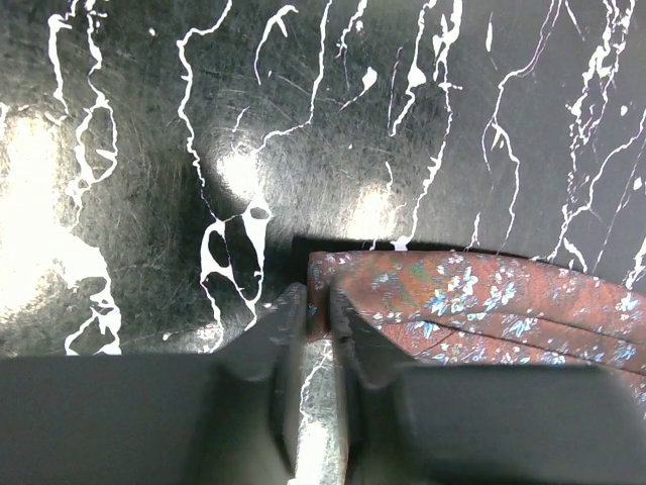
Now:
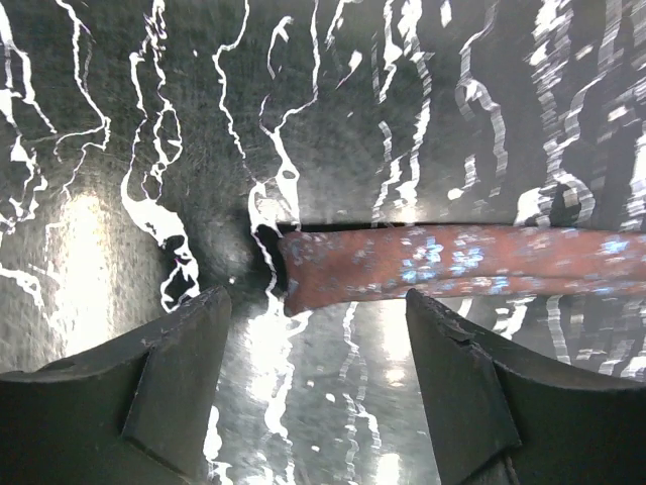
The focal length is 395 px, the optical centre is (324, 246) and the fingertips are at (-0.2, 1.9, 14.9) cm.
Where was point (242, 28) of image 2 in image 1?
[226, 8]
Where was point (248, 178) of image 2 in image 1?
[205, 212]
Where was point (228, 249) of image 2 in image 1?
[165, 298]
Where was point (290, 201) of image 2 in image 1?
[255, 246]
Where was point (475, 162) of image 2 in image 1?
[479, 222]
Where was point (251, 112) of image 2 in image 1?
[222, 127]
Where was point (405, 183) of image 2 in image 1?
[398, 238]
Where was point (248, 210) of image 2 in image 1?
[200, 253]
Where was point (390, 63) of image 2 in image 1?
[409, 90]
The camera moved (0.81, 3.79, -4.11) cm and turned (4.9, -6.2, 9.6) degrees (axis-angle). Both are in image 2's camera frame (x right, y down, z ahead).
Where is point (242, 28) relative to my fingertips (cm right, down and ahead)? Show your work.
Match in image 1: (226, 8)
Lens distortion: small
With the camera's turn undone = (226, 8) rotated by (-4.9, 6.2, -9.6) degrees = (241, 71)
Shift in y = 71 - 28 = 43 px
Pixels from centre = 71 - 246 = -175 px
Depth = (focal length * move down - pixels from centre * move ahead) / shift = (395 * 3.79 - (-175) * (-4.11)) / 43 = (1497.05 - 719.25) / 43 = 777.8 / 43 = 18.1 cm
Right of the camera = (x - centre x) * depth / focal length = (242 - 324) * 18.1 / 395 = -3.8 cm
Down from the camera = (y - centre y) * depth / focal length = (28 - 246) * 18.1 / 395 = -10.0 cm
From the fingertips = (right, down, depth) - fingertips = (-3.8, -10.0, 18.1) - (-0.2, 1.9, 14.9) = (-3.6, -11.9, 3.2) cm
Between the fingers? no
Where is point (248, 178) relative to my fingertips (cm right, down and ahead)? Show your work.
Match in image 1: (205, 212)
Lens distortion: small
With the camera's turn undone = (205, 212) rotated by (-4.9, 6.2, -9.6) degrees = (249, 262)
Shift in y = 262 - 178 = 84 px
Pixels from centre = 262 - 246 = 16 px
Depth = (focal length * move down - pixels from centre * move ahead) / shift = (395 * 3.79 - 16 * (-4.11)) / 84 = (1497.05 - (-65.76)) / 84 = 1562.81 / 84 = 18.6 cm
Right of the camera = (x - centre x) * depth / focal length = (248 - 324) * 18.6 / 395 = -3.6 cm
Down from the camera = (y - centre y) * depth / focal length = (178 - 246) * 18.6 / 395 = -3.2 cm
From the fingertips = (right, down, depth) - fingertips = (-3.6, -3.2, 18.6) - (-0.2, 1.9, 14.9) = (-3.4, -5.1, 3.7) cm
Between the fingers? no
